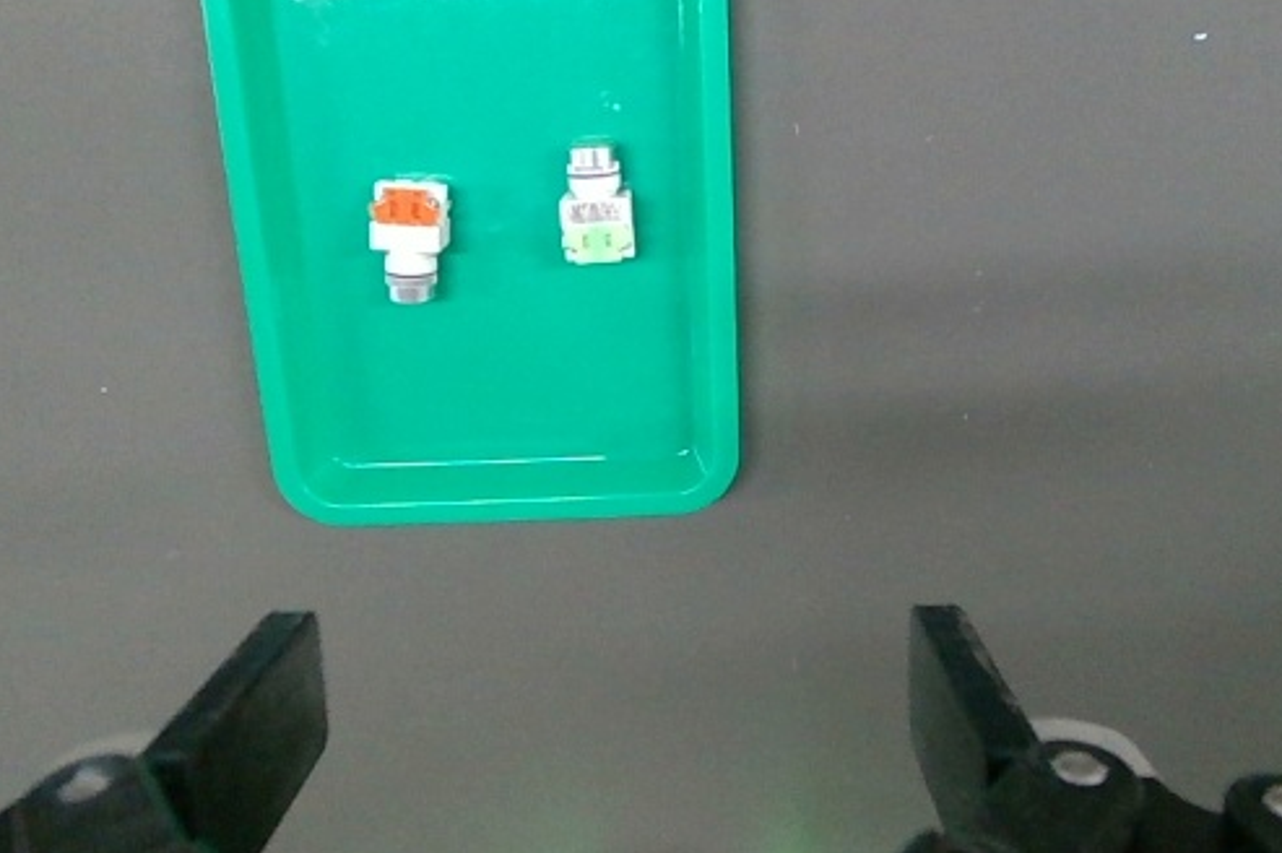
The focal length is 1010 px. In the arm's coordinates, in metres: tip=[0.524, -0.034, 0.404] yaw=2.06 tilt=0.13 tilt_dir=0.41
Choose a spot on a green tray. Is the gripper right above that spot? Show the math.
Green tray: pixel (443, 42)
Where the gripper would land: (672, 246)
Offset right in the picture ~ -0.119 m
Offset up in the picture ~ 0.112 m
Picture right, in the arm's axes = (cos(yaw), sin(yaw)) = (cos(2.06), sin(2.06)) = (-0.470, 0.883)
Picture up, in the arm's axes = (-sin(yaw), cos(yaw)) = (-0.883, -0.470)
Move = offset right * picture right + offset up * picture up = -0.119 * (-0.470, 0.883) + 0.112 * (-0.883, -0.470) = (-0.043, -0.158) m
Goal = tip + move = (0.524, -0.034) + (-0.043, -0.158) = (0.481, -0.192) m
Distance to move = sqrt((-0.043)**2 + (-0.158)**2) = 0.164 m
Lined up (within 0.02 m)? 0.164 >= 0.02, so no
